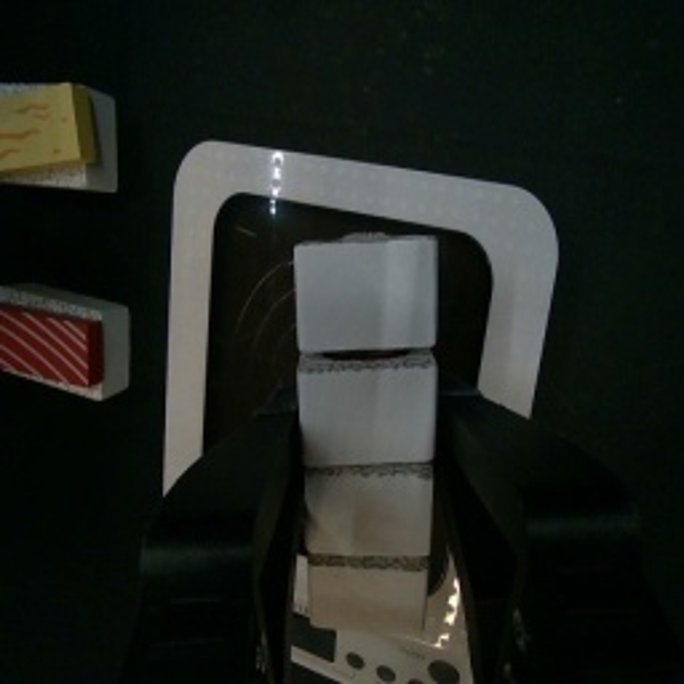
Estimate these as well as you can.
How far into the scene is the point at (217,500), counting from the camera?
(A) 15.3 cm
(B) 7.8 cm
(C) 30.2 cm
B
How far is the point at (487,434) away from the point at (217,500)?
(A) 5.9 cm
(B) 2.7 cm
A
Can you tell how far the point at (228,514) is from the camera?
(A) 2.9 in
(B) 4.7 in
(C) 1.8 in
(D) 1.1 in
A
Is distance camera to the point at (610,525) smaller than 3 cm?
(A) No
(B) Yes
A
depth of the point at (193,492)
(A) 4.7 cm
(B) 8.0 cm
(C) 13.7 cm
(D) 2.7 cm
B
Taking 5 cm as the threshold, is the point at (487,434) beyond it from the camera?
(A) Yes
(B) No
A
